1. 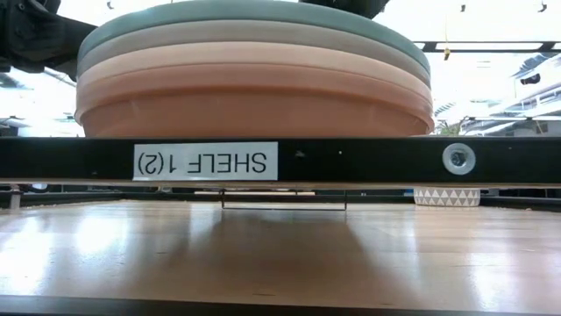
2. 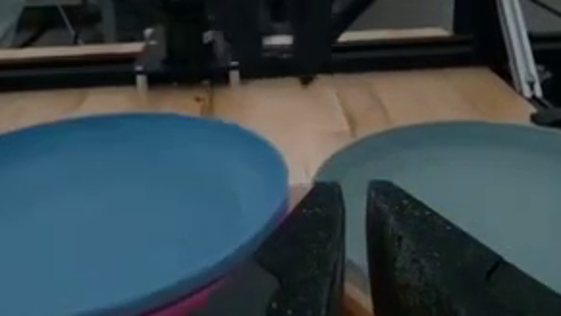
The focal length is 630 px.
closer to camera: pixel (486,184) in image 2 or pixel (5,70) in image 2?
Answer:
pixel (486,184) in image 2
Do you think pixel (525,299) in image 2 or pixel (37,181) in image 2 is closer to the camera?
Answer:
pixel (525,299) in image 2
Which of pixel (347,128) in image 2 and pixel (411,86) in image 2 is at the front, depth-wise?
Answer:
pixel (347,128) in image 2
